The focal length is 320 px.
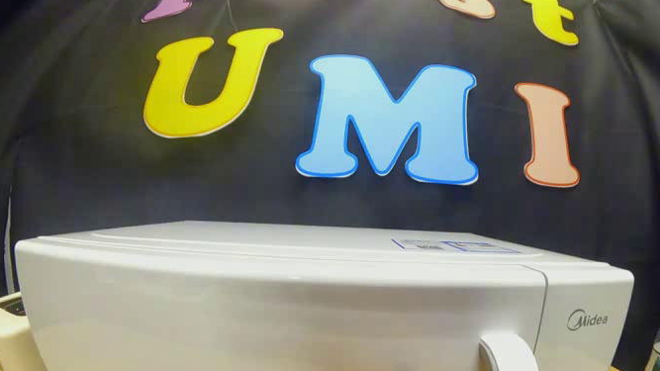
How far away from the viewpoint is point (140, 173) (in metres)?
0.590

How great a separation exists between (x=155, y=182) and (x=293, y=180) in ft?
0.936

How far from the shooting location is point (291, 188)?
0.577 m

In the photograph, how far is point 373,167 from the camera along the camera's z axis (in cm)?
58.1

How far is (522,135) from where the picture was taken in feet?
1.962

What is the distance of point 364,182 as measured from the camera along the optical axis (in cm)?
57.6

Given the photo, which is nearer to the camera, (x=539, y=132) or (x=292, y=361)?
(x=292, y=361)

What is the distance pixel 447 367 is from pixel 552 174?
25.12 inches

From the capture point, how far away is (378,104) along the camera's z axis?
611mm

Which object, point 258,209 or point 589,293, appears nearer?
point 589,293

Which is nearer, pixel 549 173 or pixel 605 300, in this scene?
pixel 605 300

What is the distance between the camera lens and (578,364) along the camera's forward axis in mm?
105

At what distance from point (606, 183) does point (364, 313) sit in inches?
29.82

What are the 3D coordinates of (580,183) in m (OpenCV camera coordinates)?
(0.546, -0.036, 0.570)

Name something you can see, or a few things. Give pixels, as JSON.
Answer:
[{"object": "white toaster", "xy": [17, 357]}]

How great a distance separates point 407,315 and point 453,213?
484mm

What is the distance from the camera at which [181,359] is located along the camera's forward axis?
121mm

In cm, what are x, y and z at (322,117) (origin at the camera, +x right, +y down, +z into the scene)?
(-1.9, -14.9, 60.5)
